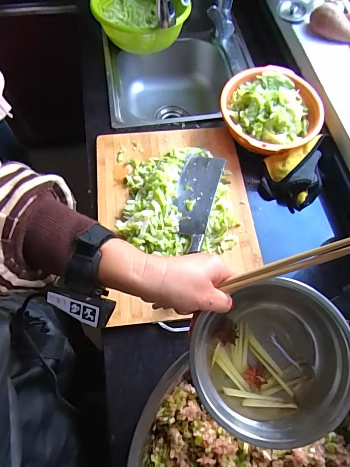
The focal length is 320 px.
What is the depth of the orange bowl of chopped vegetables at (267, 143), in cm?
72.4
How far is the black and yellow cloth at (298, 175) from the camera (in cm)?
69.6
